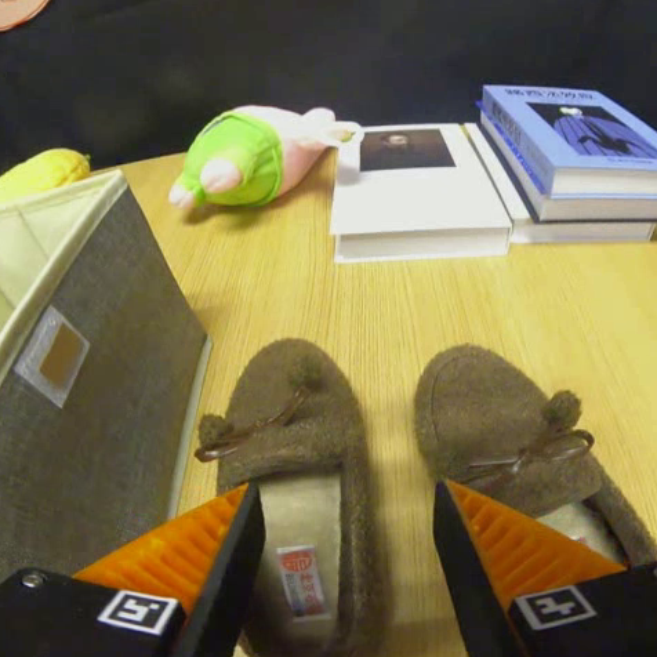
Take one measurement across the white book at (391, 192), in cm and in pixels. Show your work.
True span ~ 16.3 cm
Opposite edges: (333, 195), (494, 188)
Span in the image = sqrt((494 - 333)**2 + (195 - 188)**2) = 161 px
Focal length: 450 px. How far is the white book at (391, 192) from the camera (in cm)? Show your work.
Depth = focal length * true span / span in the image = 450 * 16.3 / 161 = 45.6 cm
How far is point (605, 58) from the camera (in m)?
0.566
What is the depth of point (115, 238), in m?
0.224
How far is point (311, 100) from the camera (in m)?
0.670
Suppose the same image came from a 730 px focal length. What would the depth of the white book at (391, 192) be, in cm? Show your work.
Depth = focal length * true span / span in the image = 730 * 16.3 / 161 = 73.9 cm
